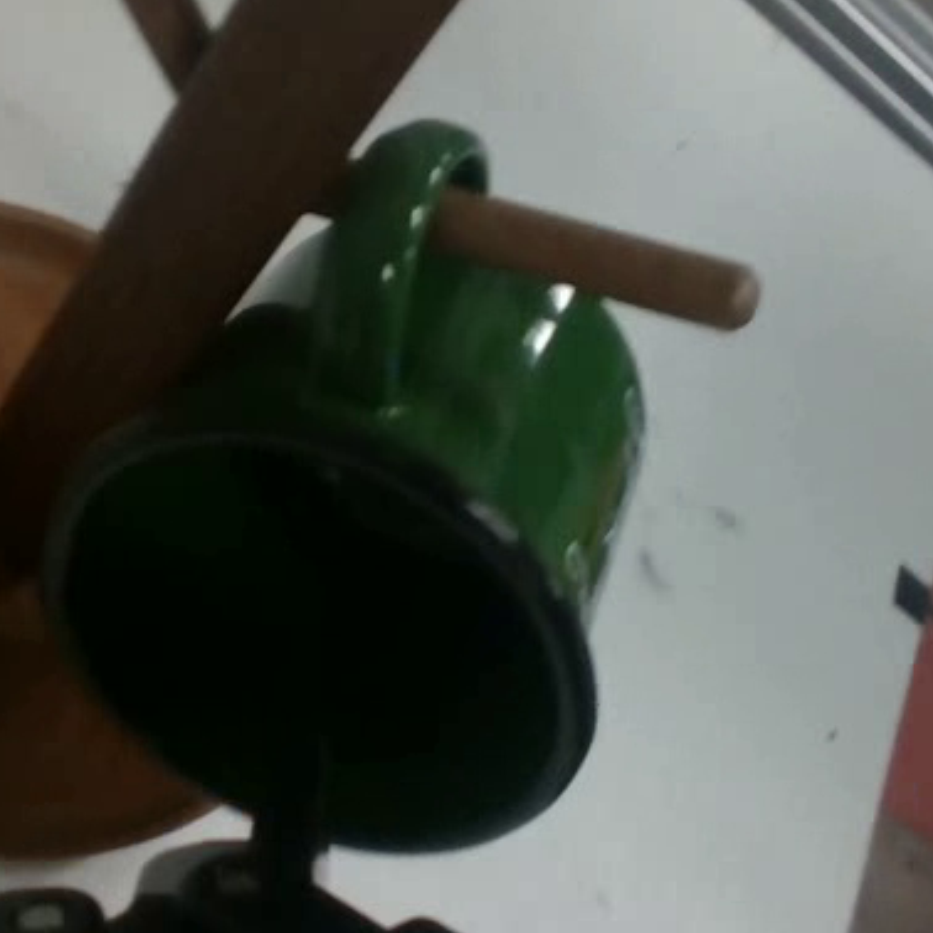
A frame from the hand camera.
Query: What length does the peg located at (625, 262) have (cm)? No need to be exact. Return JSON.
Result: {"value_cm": 5}
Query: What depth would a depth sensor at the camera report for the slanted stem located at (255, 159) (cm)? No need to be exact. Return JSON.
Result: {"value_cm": 21}
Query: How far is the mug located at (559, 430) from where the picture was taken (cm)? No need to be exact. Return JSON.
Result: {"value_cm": 23}
